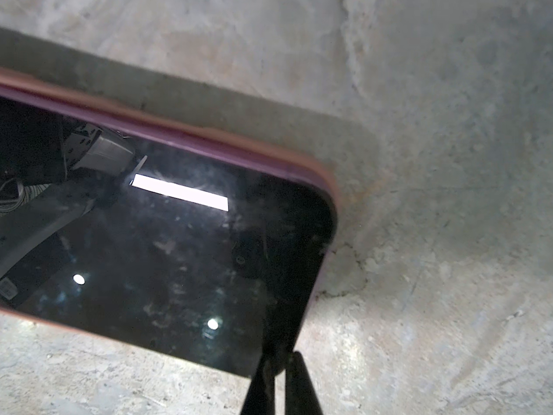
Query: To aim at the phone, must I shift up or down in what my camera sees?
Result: up
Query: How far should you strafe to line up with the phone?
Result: left by 6.2 cm
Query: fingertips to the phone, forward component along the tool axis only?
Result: 1.2 cm
